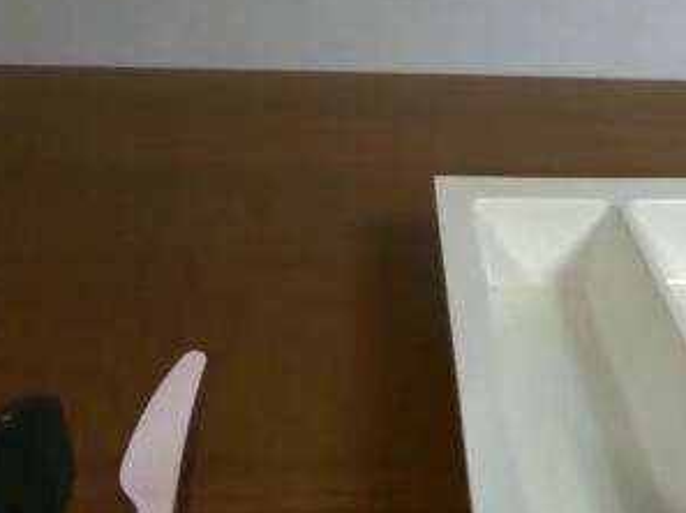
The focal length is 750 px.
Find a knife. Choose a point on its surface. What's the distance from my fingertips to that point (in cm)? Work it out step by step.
Where the fingertips would meet: at (425, 429), depth ≈ 9.5 cm
Knife: at (160, 437), depth ≈ 29.1 cm
Forward = object depth - fingertip depth = 29.1 - 9.5 = 19.6 cm
Right of the fingertips ≈ -10.5 cm
Down from the fingertips ≈ 7.3 cm
Distance = sqrt(forward^2 + right^2 + down^2) = sqrt(19.6^2 + (-10.5)^2 + 7.3^2) = 23.4 cm
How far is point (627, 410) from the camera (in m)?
0.32
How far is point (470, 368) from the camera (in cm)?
27.8
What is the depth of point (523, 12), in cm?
59.9
